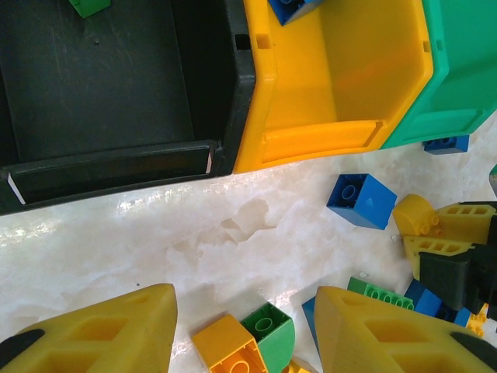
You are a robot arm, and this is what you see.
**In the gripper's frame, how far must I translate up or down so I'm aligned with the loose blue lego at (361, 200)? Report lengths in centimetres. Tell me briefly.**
It's 3.9 cm down.

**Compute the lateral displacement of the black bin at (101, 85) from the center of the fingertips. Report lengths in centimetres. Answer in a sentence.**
To line the gripper up with the black bin at (101, 85), it needs to move 8.6 cm left.

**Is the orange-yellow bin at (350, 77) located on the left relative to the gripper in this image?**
no

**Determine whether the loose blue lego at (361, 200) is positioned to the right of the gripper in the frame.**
yes

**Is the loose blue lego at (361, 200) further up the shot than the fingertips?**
Yes.

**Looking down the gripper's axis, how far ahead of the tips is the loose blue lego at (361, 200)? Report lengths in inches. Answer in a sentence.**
The gripper's remaining advance to be level with the loose blue lego at (361, 200) is 5.4 in.

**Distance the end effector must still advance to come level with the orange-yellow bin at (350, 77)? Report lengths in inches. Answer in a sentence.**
In the pointing direction, the distance still to close between the jaws and the orange-yellow bin at (350, 77) is 7.0 in.

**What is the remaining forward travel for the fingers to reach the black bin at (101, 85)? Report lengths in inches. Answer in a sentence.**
In the gripper's forward direction, the gap from the tips to the black bin at (101, 85) measures 4.6 in.

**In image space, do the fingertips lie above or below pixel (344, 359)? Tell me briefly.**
The fingertips appear above pixel (344, 359) in the photo.

